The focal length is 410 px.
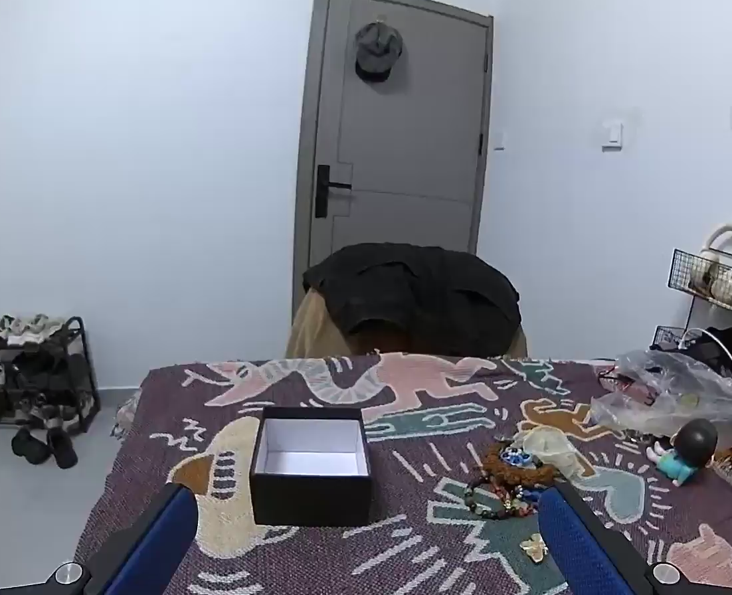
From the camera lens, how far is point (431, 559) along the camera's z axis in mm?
291

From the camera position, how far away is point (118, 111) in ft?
4.713

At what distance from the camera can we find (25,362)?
1.388 metres

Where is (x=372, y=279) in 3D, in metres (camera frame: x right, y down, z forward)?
(0.015, -0.038, 0.860)

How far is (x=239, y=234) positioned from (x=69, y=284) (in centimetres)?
86.1

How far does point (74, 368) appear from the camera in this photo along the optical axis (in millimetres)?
1500

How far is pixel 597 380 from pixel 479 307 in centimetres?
31.0

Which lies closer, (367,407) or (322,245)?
(367,407)

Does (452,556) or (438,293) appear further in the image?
(438,293)

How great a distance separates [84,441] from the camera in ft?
4.726

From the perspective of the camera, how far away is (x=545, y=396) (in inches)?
24.15

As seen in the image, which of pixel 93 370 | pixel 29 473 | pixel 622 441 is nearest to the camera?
pixel 622 441

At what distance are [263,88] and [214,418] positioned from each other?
157.5 centimetres

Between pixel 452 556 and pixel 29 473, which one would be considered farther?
pixel 29 473

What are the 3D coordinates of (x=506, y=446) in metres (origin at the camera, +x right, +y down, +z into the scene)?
(0.165, 0.169, 0.433)

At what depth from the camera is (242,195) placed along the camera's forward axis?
1699 mm

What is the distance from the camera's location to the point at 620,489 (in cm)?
37.8

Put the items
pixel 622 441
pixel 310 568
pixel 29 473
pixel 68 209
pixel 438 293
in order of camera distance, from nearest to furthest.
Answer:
1. pixel 310 568
2. pixel 622 441
3. pixel 438 293
4. pixel 29 473
5. pixel 68 209

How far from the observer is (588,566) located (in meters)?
0.070

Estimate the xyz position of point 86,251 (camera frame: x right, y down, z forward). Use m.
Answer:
(-1.262, -0.264, 1.543)

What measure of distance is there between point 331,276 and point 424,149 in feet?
4.066

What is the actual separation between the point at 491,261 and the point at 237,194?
1199 millimetres

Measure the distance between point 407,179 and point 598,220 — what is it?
0.921 m
